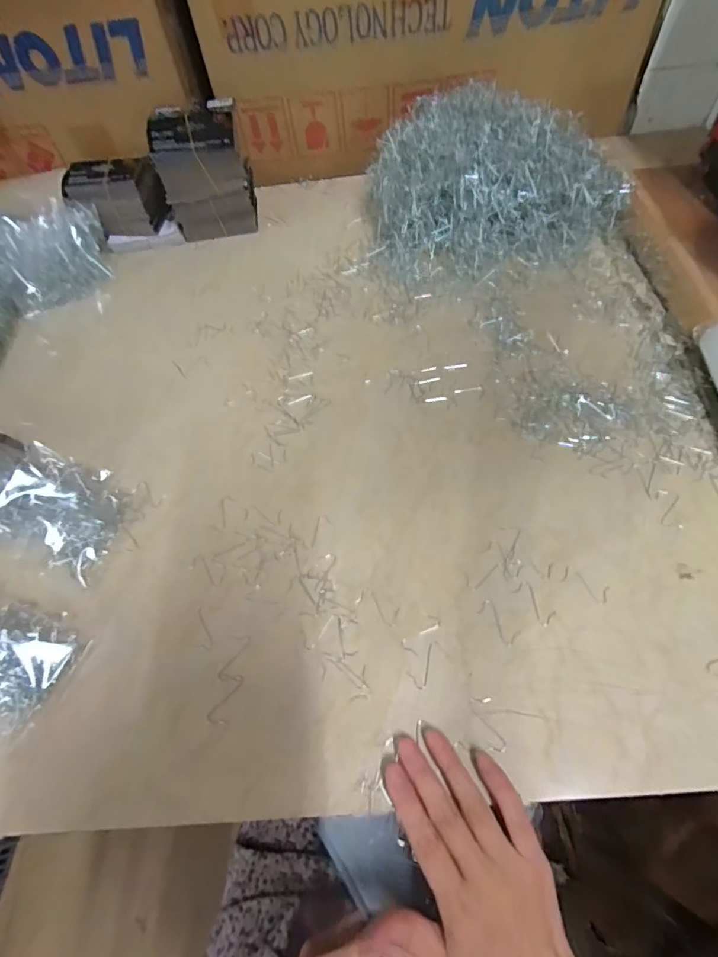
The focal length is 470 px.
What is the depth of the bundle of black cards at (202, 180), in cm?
60.4
